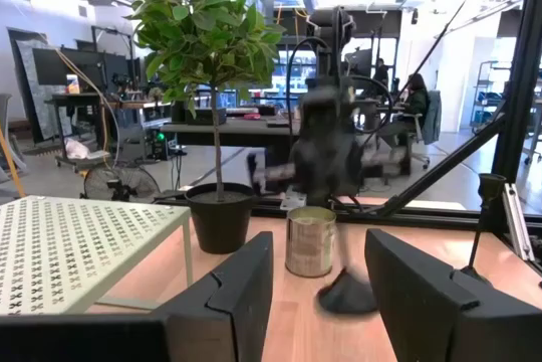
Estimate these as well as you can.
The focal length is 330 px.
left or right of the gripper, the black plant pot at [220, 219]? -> Left
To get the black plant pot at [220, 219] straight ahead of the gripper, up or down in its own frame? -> Down
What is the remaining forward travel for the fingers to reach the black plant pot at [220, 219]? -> About 0.379 metres
